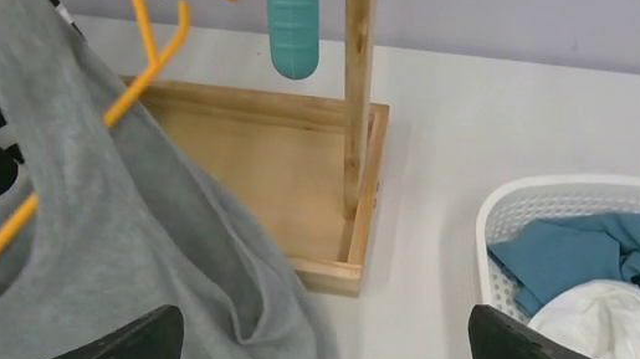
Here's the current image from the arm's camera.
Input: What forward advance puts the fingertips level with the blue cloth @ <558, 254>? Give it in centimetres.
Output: approx. 24.7 cm
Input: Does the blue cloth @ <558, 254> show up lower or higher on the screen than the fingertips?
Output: higher
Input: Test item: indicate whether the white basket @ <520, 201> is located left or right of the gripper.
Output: right
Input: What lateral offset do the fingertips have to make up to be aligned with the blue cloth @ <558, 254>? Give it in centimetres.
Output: right by 24.1 cm
